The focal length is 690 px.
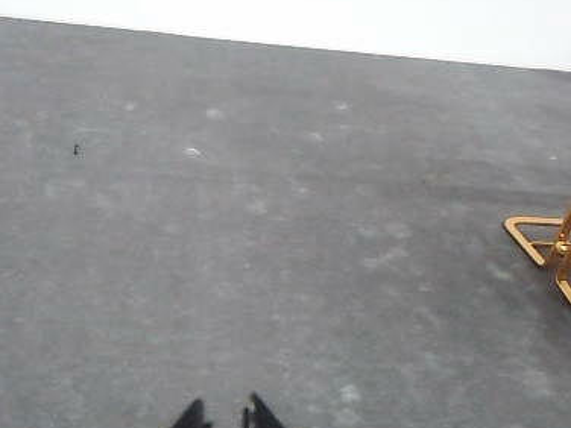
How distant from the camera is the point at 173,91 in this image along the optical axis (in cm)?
57.0

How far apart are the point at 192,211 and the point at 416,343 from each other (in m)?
0.152

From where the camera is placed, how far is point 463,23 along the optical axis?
73.4cm

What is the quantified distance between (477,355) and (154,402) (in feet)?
0.511

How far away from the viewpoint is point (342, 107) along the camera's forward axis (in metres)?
0.594

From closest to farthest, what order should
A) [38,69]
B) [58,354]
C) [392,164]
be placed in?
[58,354] → [392,164] → [38,69]

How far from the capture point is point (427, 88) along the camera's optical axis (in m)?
0.668

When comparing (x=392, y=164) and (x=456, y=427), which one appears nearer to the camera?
(x=456, y=427)

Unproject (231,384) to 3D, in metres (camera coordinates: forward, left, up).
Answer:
(0.285, 0.022, -0.072)

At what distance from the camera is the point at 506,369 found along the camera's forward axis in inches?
12.82

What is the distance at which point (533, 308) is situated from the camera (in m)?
0.373

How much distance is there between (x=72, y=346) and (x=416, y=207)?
9.79 inches

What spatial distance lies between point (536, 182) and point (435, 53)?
274mm

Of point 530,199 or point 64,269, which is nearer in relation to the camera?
point 64,269

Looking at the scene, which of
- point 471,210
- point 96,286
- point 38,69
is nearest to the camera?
point 96,286

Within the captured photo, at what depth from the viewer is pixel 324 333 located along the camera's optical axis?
326 mm

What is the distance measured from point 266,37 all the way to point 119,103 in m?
0.236

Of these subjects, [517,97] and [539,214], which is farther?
[517,97]

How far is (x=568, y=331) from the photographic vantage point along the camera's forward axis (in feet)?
1.180

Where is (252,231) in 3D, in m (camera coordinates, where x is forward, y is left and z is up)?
(0.397, 0.019, -0.010)

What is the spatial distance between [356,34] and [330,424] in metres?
0.526

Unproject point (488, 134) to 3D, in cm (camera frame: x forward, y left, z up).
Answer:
(58.8, -16.5, 6.4)

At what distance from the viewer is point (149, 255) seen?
0.358 m
